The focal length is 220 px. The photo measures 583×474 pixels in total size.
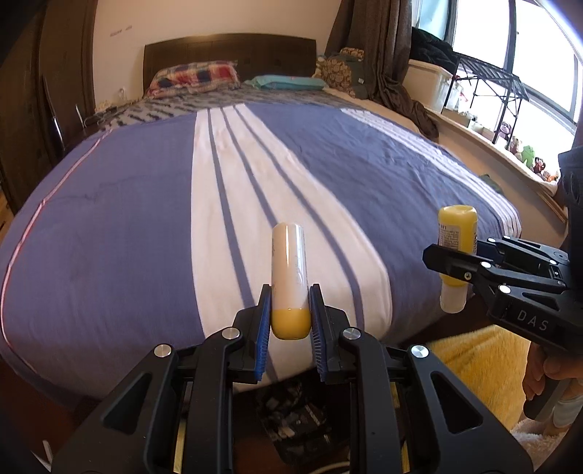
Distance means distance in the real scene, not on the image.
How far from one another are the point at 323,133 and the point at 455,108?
1309mm

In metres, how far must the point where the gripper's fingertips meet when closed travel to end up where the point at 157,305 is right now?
0.140

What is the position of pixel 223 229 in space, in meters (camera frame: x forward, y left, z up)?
(0.258, 0.081, 0.007)

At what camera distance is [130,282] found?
0.189 metres

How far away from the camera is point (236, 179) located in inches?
13.75

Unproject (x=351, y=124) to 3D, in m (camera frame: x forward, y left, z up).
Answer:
(0.735, -0.216, 0.407)

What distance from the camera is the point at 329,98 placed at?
122.5 cm

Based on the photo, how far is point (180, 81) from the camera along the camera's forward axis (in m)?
1.097

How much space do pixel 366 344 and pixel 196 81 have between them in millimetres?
1646

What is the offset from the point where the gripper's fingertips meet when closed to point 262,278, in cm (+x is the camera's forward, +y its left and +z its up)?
(8.1, 2.8, -0.7)

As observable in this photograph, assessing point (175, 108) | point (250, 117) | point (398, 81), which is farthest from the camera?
point (398, 81)

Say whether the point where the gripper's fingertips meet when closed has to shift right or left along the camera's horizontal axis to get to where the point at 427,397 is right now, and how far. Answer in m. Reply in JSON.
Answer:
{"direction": "right", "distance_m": 0.037}

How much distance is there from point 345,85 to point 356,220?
1653 millimetres

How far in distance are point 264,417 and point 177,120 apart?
97.0cm

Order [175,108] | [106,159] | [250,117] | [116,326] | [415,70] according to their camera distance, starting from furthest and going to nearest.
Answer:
[415,70]
[175,108]
[250,117]
[106,159]
[116,326]

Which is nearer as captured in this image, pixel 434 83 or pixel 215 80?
pixel 434 83

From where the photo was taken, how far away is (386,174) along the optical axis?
1.310ft

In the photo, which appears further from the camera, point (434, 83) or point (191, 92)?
point (191, 92)

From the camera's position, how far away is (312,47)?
1.478 meters

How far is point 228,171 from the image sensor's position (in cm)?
36.7

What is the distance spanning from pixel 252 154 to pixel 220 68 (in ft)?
4.150

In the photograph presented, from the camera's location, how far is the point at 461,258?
0.113 meters

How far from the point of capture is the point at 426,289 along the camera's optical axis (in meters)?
0.251

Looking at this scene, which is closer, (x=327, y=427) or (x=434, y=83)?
(x=327, y=427)

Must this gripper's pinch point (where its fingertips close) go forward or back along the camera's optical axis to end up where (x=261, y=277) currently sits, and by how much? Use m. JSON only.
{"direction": "forward", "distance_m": 0.082}

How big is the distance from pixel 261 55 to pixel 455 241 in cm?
200.8

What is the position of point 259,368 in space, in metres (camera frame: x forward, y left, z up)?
(0.063, 0.011, -0.043)
